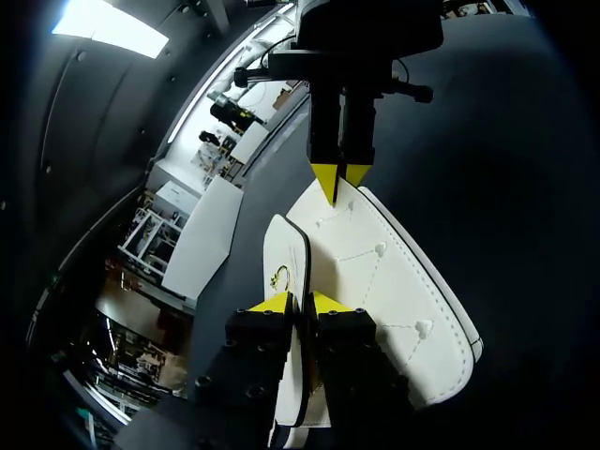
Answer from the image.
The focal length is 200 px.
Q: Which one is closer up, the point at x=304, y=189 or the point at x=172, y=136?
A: the point at x=304, y=189
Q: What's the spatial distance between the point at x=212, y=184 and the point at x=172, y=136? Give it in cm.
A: ~581.6 centimetres
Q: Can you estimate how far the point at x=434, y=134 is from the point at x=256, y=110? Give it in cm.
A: ~532.9 centimetres
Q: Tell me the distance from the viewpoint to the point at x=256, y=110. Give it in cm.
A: ~448.3 centimetres
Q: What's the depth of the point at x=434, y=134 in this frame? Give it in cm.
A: ~16.3 centimetres
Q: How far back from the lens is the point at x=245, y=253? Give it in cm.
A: ~42.6 centimetres
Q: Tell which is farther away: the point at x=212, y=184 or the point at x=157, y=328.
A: the point at x=157, y=328
